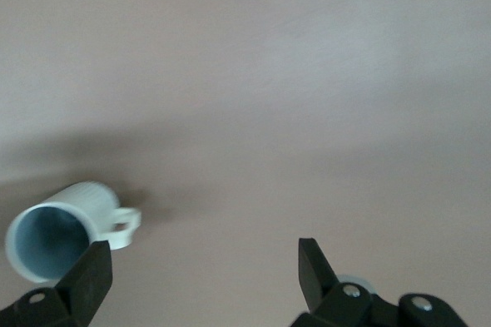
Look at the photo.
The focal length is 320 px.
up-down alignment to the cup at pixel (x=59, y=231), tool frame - 8.4 cm down
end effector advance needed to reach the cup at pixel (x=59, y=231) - 20.1 cm
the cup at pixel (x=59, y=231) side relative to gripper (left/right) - Left
